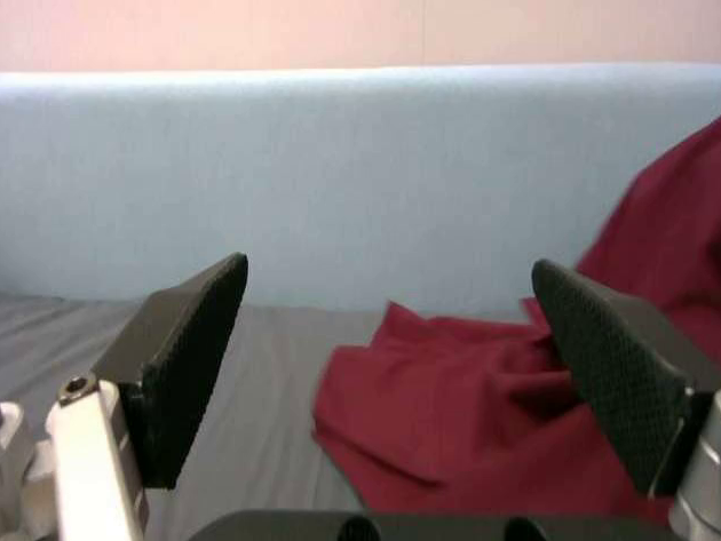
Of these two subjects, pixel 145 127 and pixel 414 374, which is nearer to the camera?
pixel 414 374

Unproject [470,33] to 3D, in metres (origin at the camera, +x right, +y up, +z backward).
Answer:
(0.239, 0.385, -0.805)

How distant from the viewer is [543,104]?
698 mm

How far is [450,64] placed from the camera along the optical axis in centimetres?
82.2

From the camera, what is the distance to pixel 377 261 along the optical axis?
76.6 centimetres

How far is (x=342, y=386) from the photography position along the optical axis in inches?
18.72

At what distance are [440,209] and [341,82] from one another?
0.268m

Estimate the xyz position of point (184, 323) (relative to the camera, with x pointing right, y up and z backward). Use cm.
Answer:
(-4.4, -1.0, -9.2)

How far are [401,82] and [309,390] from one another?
475 mm

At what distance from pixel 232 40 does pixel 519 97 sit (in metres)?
0.621

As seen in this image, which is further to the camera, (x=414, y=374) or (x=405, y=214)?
(x=405, y=214)

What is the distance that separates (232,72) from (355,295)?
1.389ft

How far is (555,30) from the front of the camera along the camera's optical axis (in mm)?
792

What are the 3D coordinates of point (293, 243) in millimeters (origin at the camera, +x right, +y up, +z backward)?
(-139, 43, -773)

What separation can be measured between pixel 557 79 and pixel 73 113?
3.187 feet

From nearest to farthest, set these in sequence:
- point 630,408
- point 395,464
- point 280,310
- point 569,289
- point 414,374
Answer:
point 630,408 < point 569,289 < point 395,464 < point 414,374 < point 280,310

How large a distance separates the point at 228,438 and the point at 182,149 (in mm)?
525

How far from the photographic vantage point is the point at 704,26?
0.775 meters

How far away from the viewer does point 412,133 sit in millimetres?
723

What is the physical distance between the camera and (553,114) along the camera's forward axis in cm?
69.9

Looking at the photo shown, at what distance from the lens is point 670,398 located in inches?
2.97

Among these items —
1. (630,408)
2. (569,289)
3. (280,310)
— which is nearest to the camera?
(630,408)
